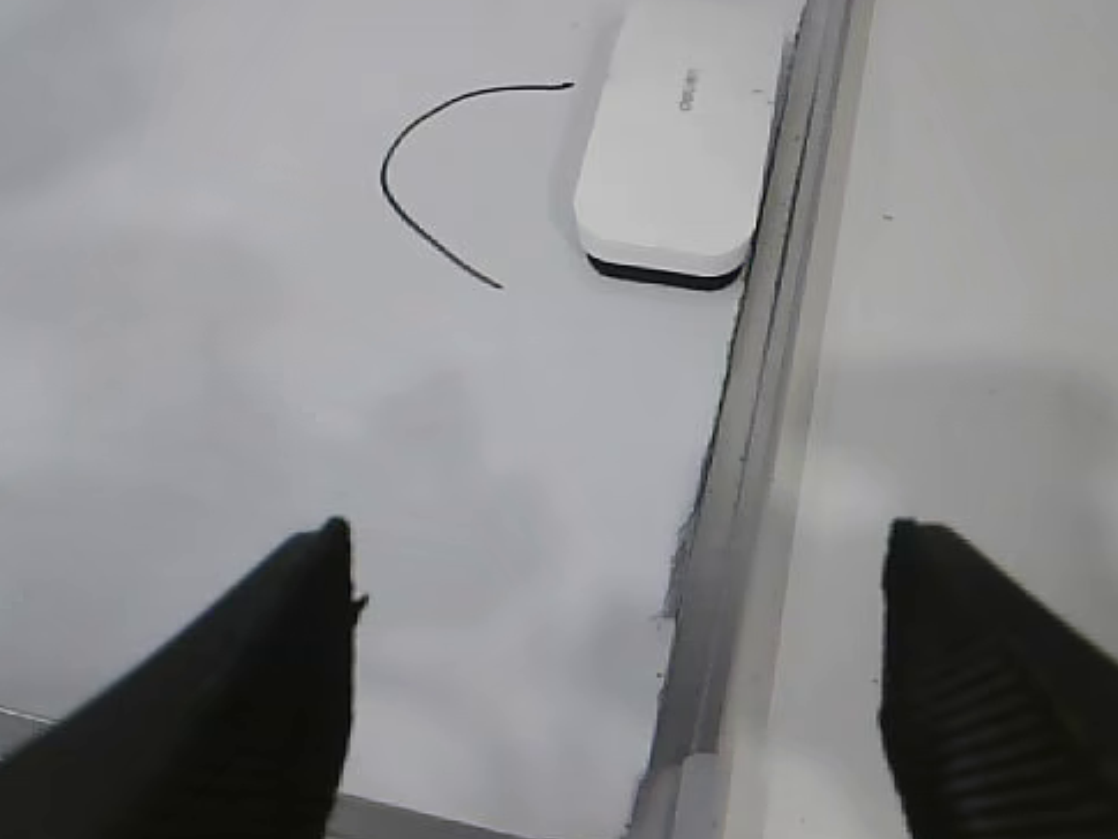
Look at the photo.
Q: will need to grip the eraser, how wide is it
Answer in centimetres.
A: 6.2 cm
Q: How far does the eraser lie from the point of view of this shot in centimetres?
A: 38.9 cm
